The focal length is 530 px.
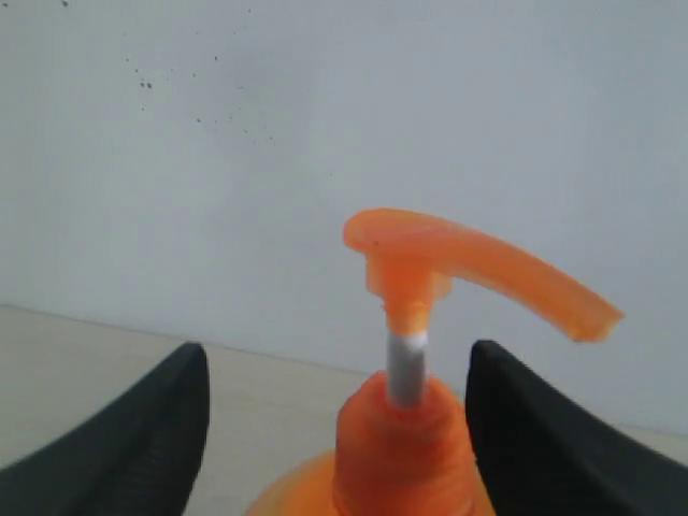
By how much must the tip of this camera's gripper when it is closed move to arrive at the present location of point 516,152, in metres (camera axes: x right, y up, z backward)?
(0.166, 0.112, -0.387)

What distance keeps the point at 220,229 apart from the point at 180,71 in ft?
0.621

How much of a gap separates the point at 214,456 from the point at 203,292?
0.239 meters

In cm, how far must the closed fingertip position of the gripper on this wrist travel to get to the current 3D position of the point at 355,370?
53.3

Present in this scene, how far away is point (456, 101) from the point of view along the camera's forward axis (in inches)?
20.32

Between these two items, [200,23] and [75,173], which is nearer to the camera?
[200,23]

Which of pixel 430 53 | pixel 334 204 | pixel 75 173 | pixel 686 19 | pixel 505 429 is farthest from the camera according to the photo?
pixel 75 173

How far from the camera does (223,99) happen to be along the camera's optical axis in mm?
606

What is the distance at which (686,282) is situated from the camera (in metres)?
0.482

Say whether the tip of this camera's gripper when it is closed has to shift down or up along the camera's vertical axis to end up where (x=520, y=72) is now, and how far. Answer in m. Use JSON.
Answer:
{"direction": "up", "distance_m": 0.181}

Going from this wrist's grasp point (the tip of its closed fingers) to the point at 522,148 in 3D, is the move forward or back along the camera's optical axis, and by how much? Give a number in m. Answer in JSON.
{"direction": "forward", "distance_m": 0.384}

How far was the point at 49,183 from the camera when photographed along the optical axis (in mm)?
726

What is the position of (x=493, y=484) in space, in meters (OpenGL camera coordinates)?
(0.029, -0.047, -0.102)

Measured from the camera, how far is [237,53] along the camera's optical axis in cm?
58.5

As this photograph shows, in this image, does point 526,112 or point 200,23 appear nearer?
point 526,112

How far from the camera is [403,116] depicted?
539 millimetres

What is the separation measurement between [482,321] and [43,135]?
23.84 inches

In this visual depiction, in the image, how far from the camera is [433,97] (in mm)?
523

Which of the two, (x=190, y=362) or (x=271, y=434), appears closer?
(x=190, y=362)

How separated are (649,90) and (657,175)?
0.239 ft

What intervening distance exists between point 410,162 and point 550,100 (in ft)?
0.471

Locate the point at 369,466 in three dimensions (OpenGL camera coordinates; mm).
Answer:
(6, -55, -127)

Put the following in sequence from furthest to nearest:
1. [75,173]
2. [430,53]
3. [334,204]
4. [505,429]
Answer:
[75,173]
[334,204]
[430,53]
[505,429]

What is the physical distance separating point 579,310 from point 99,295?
0.616 meters

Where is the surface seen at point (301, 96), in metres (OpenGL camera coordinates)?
(-0.045, 0.151, -0.572)

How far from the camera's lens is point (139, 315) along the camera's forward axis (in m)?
0.732

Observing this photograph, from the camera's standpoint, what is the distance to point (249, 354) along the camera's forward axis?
682 mm
